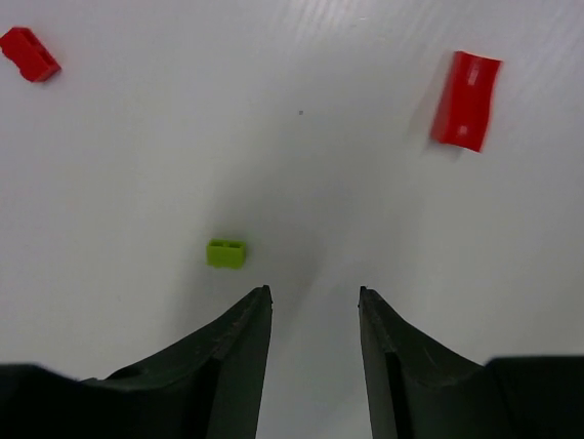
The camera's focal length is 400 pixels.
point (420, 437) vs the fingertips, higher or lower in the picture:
lower
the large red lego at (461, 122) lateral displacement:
2.2 inches to the right
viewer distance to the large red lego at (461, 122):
5.8 inches
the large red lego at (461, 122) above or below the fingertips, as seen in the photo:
above
